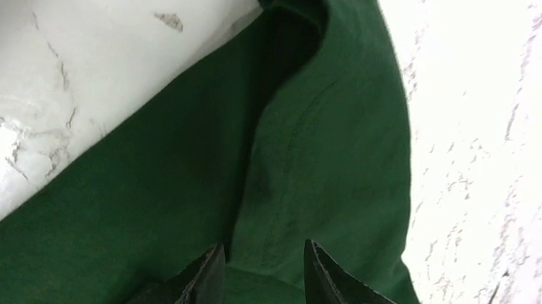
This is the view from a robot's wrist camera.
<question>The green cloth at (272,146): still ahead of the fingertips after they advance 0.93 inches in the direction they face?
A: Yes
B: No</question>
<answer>A: Yes</answer>
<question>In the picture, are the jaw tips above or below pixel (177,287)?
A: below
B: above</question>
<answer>B: above</answer>
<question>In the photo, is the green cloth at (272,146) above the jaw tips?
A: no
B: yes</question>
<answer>B: yes</answer>
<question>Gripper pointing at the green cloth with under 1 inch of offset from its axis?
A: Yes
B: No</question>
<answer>A: Yes</answer>
